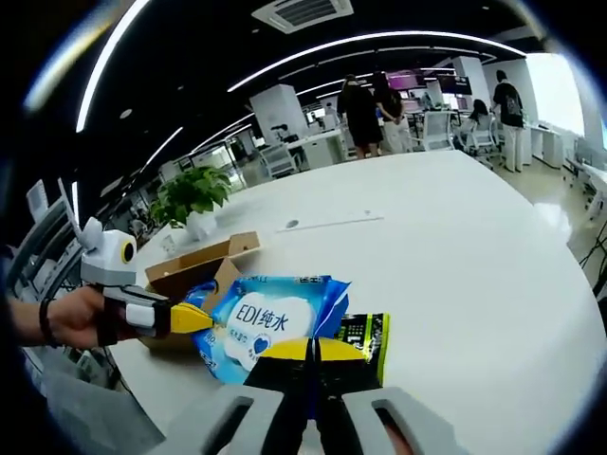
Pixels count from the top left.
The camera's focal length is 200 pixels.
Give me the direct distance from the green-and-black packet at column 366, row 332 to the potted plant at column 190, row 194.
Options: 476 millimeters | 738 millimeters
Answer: 738 millimeters
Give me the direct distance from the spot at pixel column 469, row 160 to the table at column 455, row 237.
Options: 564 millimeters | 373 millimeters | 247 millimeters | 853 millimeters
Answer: 564 millimeters
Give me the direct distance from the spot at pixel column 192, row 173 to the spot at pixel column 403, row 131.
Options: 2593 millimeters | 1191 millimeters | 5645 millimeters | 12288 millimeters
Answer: 2593 millimeters
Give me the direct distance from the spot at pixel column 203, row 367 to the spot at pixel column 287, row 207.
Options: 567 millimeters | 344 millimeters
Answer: 567 millimeters
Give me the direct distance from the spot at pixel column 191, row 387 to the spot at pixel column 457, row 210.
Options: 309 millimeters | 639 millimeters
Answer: 639 millimeters
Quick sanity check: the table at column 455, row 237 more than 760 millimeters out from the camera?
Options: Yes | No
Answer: No
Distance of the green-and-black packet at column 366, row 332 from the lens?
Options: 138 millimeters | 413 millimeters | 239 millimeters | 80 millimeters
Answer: 239 millimeters
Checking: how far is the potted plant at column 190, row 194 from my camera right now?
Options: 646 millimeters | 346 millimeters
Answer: 646 millimeters
